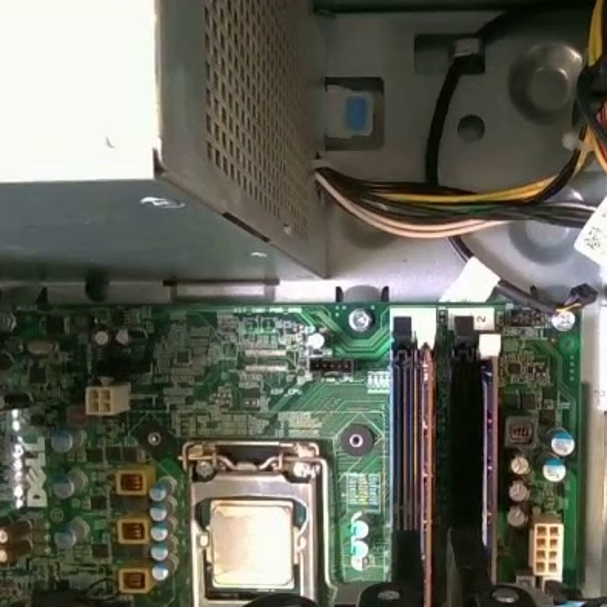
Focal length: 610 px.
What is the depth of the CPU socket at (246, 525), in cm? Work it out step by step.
Physical span ≈ 4.8 cm
Opposite edges: (191, 530), (321, 520)
Apparent span = √((321 - 191)² + (530 - 520)²) = 130 px
Depth = focal length · physical span / apparent span = 610 · 4.8 / 130 = 22.5 cm
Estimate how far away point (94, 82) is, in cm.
7.6
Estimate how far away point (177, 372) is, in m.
0.223
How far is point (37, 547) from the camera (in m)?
0.229
